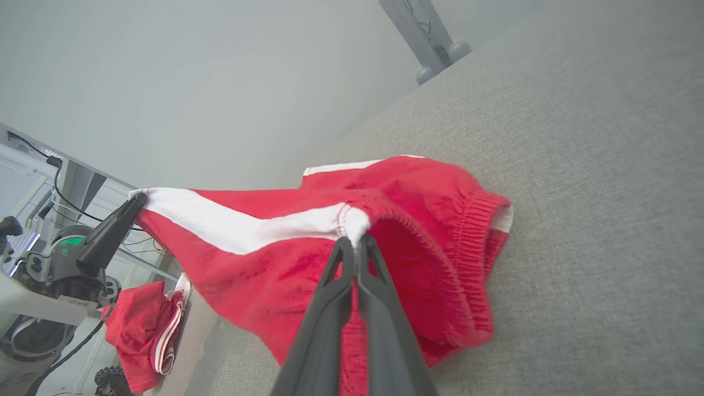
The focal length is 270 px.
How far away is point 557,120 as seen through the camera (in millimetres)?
174

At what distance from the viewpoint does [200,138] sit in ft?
2.584

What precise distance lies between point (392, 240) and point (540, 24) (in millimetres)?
269

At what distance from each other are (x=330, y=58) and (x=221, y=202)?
1.552 feet

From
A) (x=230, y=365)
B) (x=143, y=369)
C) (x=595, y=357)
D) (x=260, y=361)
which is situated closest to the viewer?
(x=595, y=357)

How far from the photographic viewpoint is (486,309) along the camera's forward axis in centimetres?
13.1

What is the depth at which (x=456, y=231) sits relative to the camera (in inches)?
5.64

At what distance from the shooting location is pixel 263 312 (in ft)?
0.513

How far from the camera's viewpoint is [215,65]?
61.0 centimetres

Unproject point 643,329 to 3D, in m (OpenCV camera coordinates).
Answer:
(0.115, 0.051, 0.100)

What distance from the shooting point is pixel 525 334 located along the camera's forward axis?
126 millimetres

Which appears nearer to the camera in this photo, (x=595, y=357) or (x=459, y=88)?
(x=595, y=357)

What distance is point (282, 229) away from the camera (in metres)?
0.153

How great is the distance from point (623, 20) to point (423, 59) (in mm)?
413

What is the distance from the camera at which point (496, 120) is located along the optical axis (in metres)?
0.209

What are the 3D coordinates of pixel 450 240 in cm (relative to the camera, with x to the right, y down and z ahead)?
(5.3, 2.2, 14.3)

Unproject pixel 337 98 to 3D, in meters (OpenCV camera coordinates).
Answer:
(-0.030, -0.237, 0.647)

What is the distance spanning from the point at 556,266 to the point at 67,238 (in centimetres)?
42.2

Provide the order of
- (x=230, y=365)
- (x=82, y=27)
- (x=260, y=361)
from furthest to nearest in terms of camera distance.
(x=82, y=27) → (x=230, y=365) → (x=260, y=361)

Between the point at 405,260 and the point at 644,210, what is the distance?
11.1 cm

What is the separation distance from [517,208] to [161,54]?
2.490 feet

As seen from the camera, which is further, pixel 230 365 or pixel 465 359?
pixel 230 365

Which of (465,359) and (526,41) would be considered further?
(526,41)
